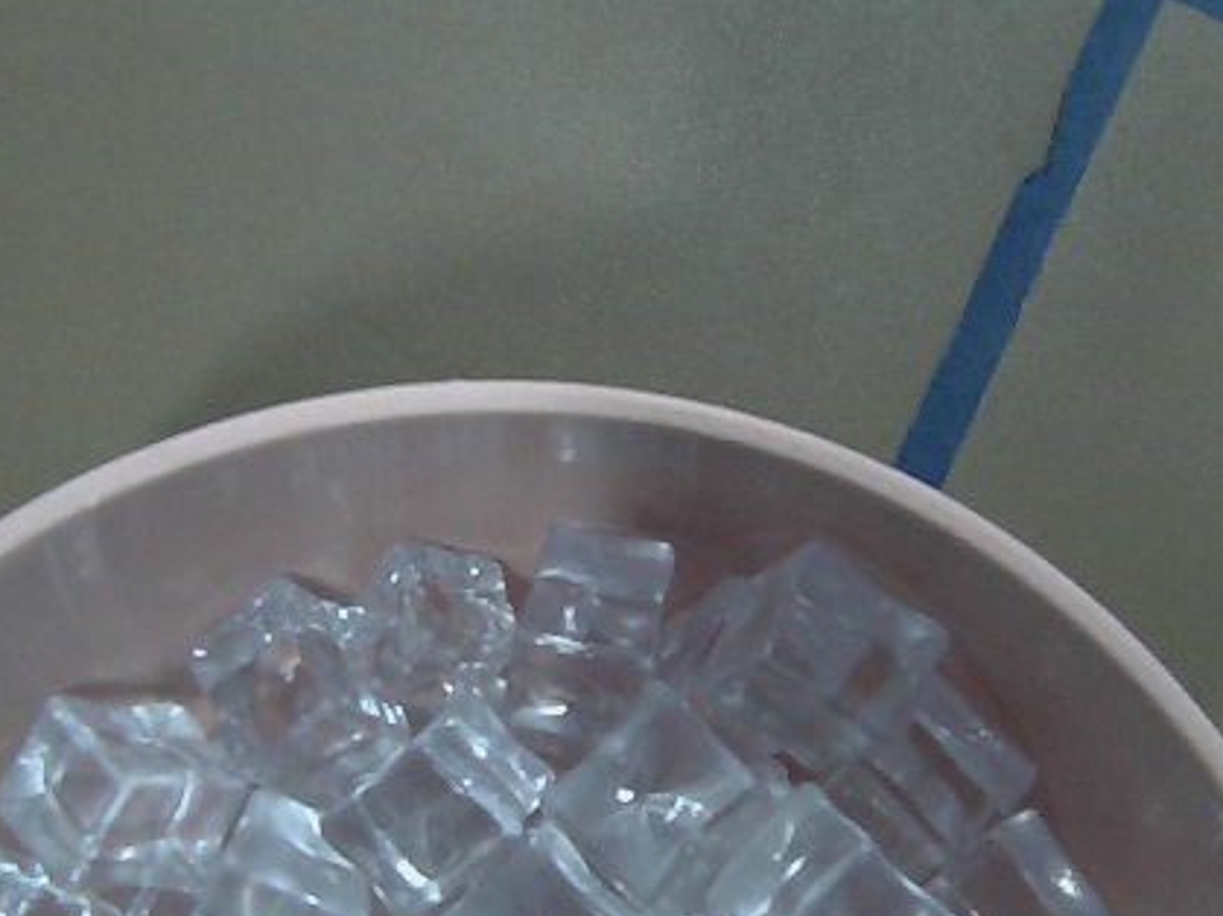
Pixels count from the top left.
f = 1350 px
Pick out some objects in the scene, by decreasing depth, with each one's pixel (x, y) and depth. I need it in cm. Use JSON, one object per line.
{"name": "clear plastic cube", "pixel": [448, 625], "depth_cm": 19.8}
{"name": "clear plastic cube", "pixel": [290, 692], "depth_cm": 19.7}
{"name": "clear plastic cube", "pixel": [634, 803], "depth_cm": 18.6}
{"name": "clear plastic cube", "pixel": [812, 663], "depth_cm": 18.6}

